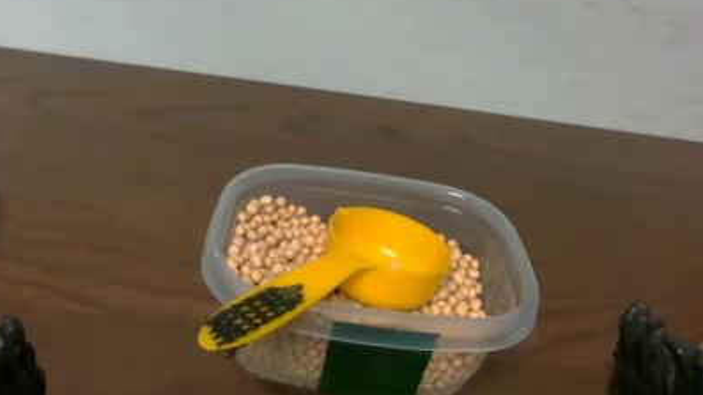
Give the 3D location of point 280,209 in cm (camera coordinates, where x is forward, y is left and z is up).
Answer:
(31.7, 4.0, -0.7)

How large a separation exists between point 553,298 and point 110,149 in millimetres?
346

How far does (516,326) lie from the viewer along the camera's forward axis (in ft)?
0.829

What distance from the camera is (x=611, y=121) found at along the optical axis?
0.646m

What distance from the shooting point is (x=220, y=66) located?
1.933ft

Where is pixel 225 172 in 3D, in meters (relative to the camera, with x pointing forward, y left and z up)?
(0.447, 0.099, 0.020)

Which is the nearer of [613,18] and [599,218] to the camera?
[599,218]

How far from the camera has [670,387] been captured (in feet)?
0.264

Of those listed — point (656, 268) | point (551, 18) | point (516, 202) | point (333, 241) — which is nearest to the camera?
point (333, 241)

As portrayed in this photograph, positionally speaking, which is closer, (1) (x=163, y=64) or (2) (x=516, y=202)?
(2) (x=516, y=202)

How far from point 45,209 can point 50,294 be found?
85 millimetres

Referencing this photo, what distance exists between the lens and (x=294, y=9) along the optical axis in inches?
22.13

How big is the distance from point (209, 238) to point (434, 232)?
136mm

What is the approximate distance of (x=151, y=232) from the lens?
0.374 meters

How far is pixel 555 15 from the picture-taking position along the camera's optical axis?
1.898 feet

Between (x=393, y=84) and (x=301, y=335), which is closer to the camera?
(x=301, y=335)

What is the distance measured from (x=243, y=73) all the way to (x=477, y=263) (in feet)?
1.196

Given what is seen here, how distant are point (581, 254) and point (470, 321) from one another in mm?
212

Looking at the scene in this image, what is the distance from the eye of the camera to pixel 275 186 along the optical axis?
319mm

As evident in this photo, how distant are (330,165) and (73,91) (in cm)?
26.1

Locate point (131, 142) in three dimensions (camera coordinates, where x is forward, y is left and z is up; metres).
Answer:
(0.465, 0.182, 0.046)

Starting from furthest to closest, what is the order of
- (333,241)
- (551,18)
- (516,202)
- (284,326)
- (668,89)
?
(668,89) → (551,18) → (516,202) → (333,241) → (284,326)

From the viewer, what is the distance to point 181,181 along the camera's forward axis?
429 mm
